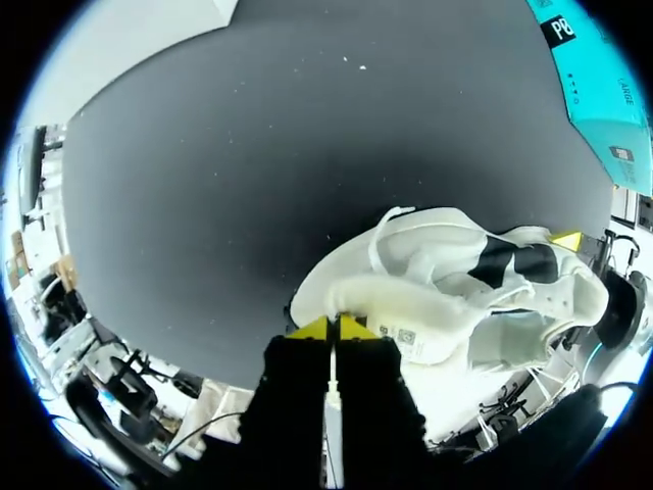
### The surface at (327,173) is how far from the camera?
~14.2 centimeters

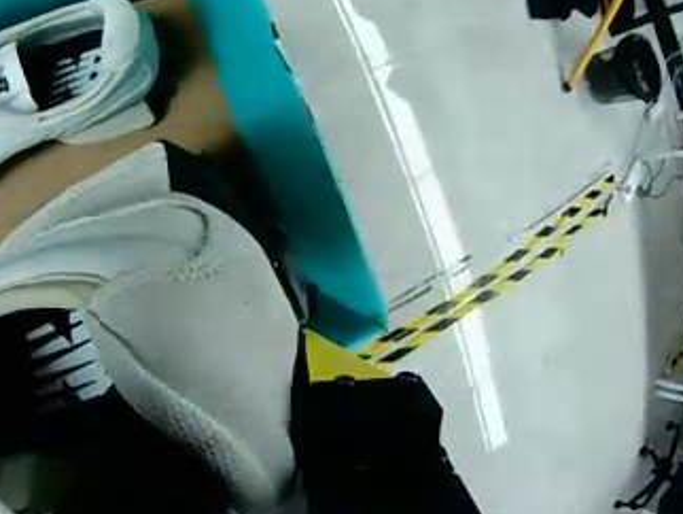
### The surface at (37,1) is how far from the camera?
~21.4 centimeters

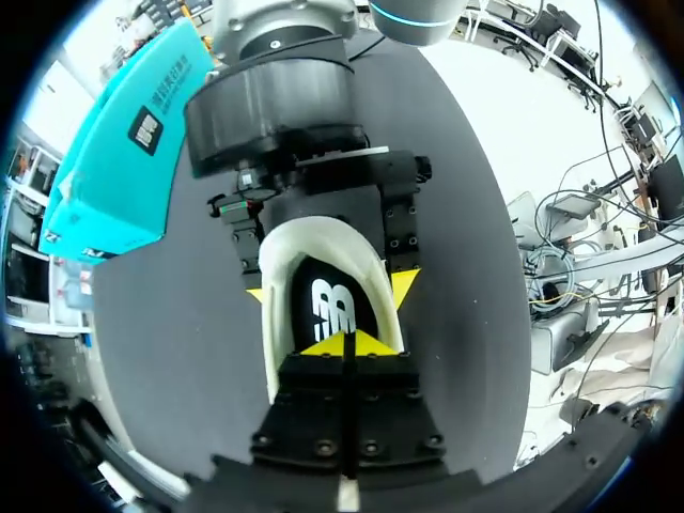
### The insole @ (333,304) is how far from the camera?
~14.0 centimeters

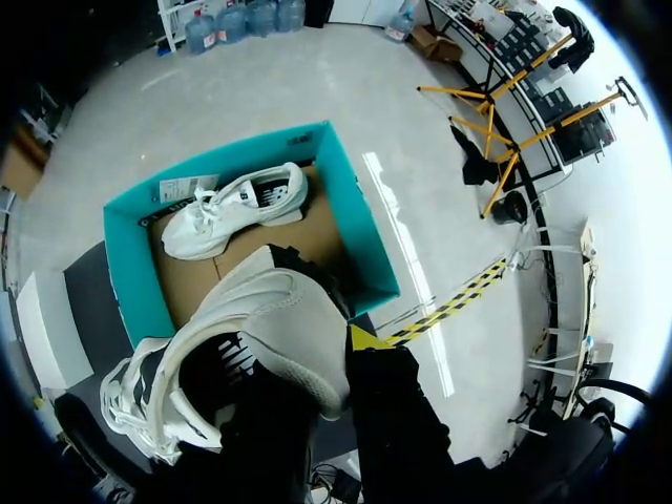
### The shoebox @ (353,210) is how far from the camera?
~34.4 centimeters

